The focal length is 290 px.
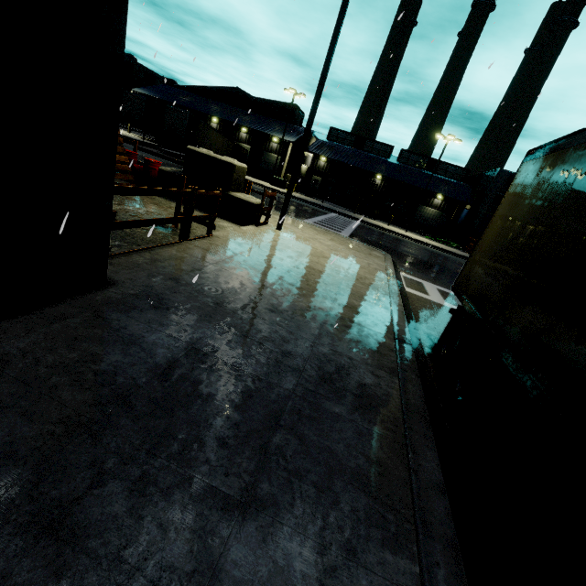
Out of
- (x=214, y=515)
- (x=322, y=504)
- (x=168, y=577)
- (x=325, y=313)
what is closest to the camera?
(x=168, y=577)

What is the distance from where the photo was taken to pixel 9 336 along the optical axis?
268 centimetres

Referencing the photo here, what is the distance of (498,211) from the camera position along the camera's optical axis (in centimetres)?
557

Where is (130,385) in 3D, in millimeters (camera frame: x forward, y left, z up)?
(2605, 1445, -818)

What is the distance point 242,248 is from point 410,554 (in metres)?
6.53

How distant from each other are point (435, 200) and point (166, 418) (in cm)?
5000

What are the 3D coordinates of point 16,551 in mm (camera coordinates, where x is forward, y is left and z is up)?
(1475, 1389, -1302)

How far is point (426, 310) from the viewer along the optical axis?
846 cm

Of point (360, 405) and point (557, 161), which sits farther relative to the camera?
point (557, 161)

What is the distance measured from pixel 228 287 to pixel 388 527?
3926 millimetres

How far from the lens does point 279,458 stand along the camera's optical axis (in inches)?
94.7

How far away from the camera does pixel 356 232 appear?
20.7m

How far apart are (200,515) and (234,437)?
0.64 meters

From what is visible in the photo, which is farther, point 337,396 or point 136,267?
point 136,267

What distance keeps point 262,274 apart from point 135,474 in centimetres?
457

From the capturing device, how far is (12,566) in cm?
143

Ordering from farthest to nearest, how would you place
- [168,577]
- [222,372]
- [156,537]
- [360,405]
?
[360,405], [222,372], [156,537], [168,577]

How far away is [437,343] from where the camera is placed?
21.1 feet

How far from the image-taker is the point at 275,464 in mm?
2340

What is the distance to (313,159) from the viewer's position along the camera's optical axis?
4738 cm

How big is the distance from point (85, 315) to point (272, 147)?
4500 cm

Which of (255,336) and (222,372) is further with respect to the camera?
(255,336)

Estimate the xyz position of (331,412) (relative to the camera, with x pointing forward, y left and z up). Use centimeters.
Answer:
(308, -41, -126)
